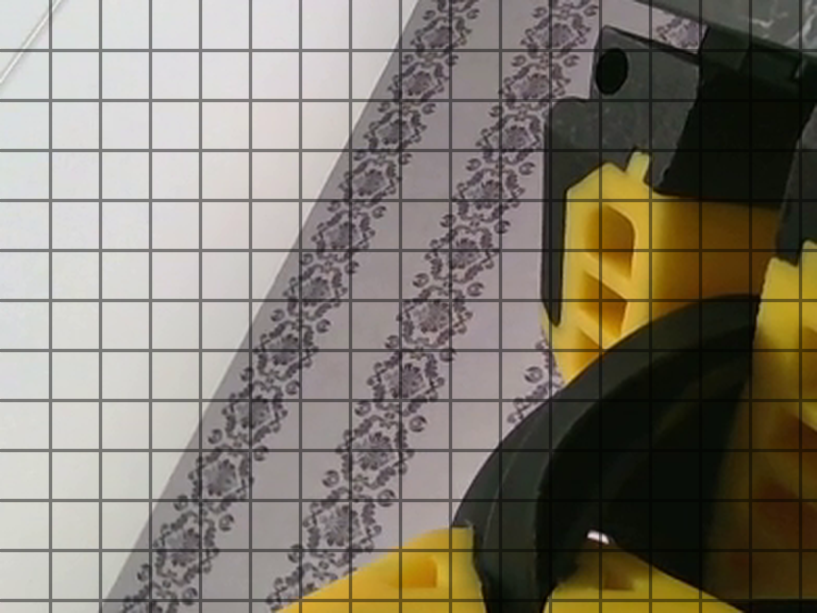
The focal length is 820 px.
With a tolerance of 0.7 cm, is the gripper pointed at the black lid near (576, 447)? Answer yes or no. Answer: no
